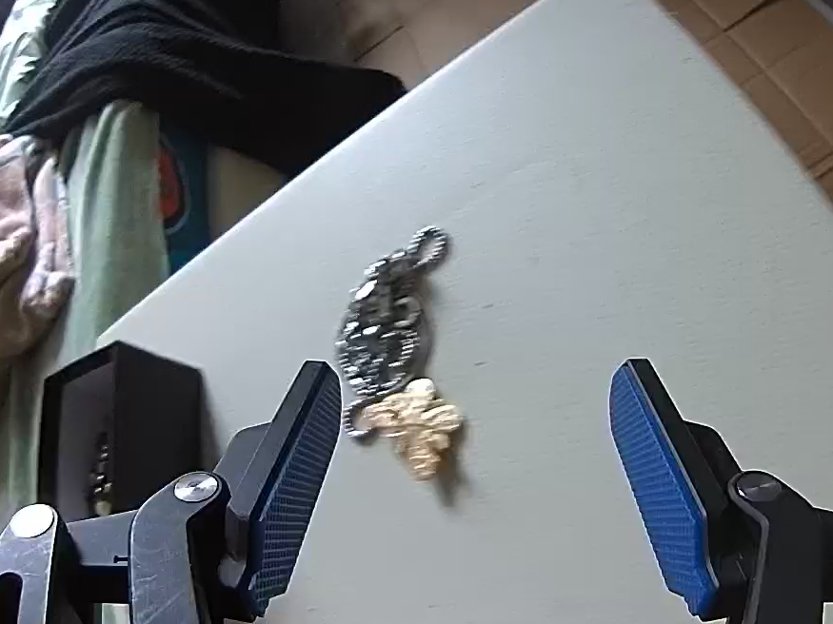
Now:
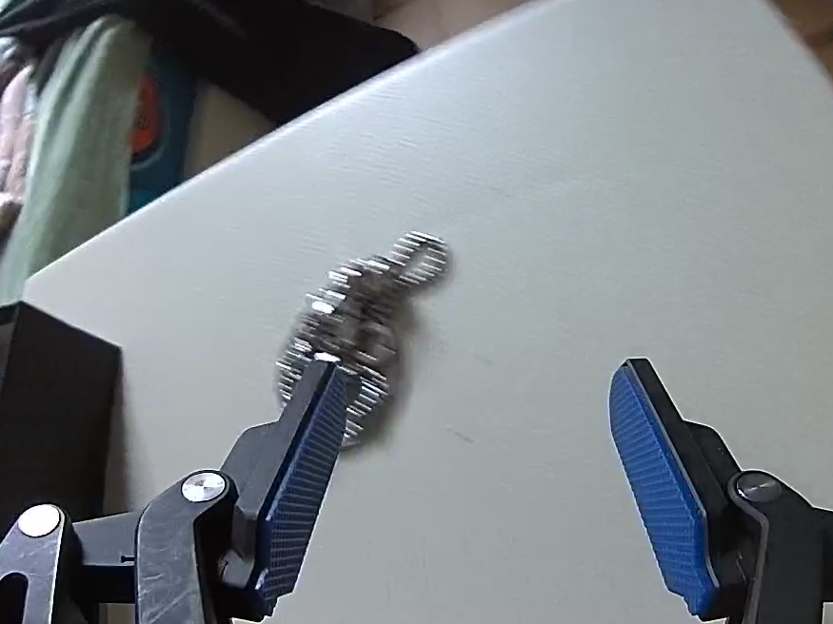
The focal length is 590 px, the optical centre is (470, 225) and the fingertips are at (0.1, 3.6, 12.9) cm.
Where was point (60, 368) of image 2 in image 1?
[156, 394]
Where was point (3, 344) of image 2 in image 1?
[107, 381]
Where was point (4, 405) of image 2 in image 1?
[116, 428]
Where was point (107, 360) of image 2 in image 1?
[192, 383]
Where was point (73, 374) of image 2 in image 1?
[167, 398]
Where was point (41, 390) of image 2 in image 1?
[143, 412]
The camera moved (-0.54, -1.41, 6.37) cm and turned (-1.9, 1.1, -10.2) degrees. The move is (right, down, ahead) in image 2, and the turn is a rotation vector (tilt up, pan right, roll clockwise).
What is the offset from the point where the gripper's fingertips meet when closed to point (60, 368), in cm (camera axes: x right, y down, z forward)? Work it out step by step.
Match in image 1: (156, 394)
Lens distortion: too large to triangulate
Estimated depth ≈ 20.0 cm
Right of the camera ≈ -17.4 cm
Down from the camera ≈ 6.1 cm
Offset = (right, down, depth) - fingertips = (-17.4, 6.1, 20.0) - (0.1, 3.6, 12.9) = (-17.5, 2.5, 7.1) cm
Between the fingers? no
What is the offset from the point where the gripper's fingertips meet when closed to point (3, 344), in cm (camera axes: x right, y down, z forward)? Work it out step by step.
Match in image 1: (107, 381)
Lens distortion: too large to triangulate
Estimated depth ≈ 23.0 cm
Right of the camera ≈ -24.4 cm
Down from the camera ≈ 6.2 cm
Offset = (right, down, depth) - fingertips = (-24.4, 6.2, 23.0) - (0.1, 3.6, 12.9) = (-24.5, 2.6, 10.1) cm
Between the fingers? no
